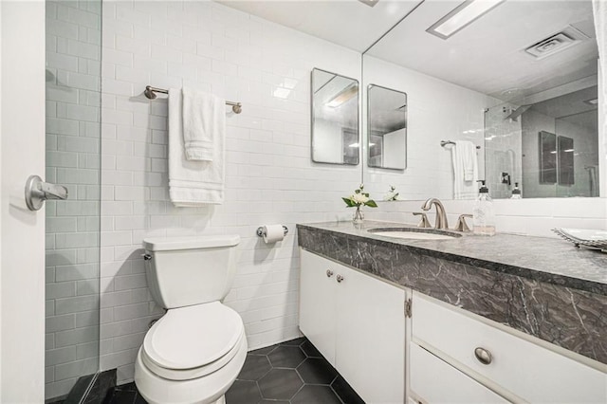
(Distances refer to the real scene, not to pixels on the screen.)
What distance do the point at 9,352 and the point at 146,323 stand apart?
1.21 metres

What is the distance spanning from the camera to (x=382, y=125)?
206 centimetres

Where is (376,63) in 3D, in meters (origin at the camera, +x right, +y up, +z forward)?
(0.60, 1.14, 2.09)

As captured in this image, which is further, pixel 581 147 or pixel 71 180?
pixel 71 180

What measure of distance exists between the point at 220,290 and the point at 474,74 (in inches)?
72.5

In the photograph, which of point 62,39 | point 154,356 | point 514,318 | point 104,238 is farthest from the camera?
point 104,238

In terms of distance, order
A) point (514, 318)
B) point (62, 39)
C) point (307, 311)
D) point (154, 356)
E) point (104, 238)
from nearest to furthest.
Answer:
point (514, 318) < point (154, 356) < point (62, 39) < point (104, 238) < point (307, 311)

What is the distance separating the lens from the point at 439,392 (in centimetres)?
80

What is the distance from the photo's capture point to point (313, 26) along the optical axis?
185cm

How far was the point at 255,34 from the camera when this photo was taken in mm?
1764

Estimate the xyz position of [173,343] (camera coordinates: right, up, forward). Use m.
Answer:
(-0.50, -0.55, 0.98)

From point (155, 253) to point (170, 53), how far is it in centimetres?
117

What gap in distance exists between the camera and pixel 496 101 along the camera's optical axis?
1.29 meters

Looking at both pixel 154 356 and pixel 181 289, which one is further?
pixel 181 289

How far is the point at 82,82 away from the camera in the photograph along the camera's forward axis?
4.11ft

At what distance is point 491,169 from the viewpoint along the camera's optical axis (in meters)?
1.30

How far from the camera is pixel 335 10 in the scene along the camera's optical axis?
171 cm

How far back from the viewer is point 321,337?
1.49m

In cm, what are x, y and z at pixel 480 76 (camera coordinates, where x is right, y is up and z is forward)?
(95, 68, 137)

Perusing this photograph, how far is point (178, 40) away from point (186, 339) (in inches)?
64.8

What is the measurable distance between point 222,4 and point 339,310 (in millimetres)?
2017

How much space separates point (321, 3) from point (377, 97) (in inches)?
31.0

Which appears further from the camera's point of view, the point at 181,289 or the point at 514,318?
the point at 181,289
